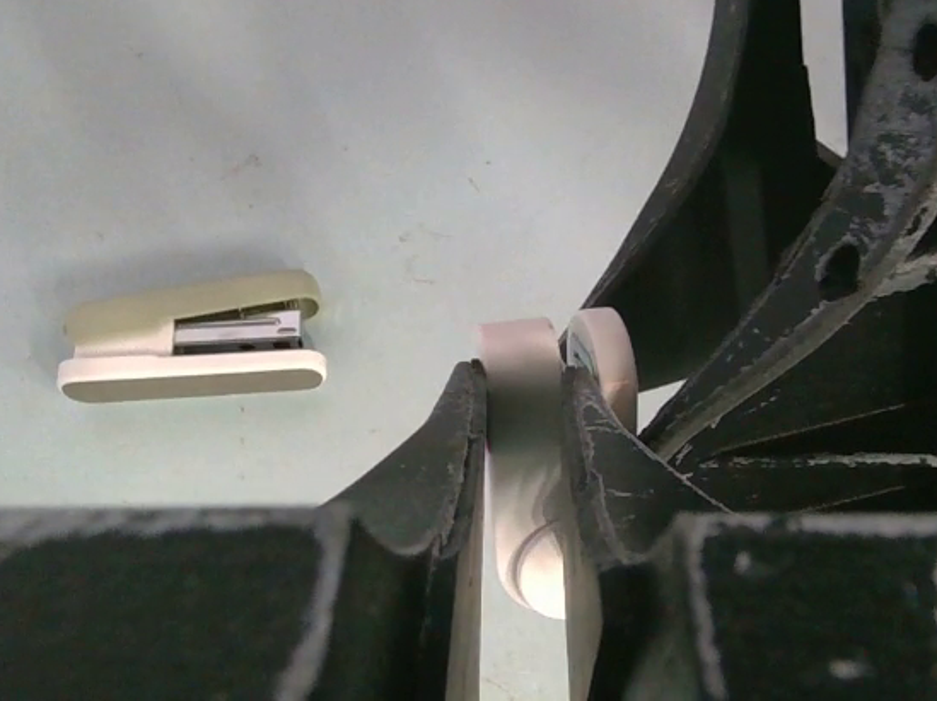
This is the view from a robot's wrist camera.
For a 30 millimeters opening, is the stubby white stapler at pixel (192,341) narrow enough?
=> No
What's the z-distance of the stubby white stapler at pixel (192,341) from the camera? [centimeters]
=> 31.1 centimeters
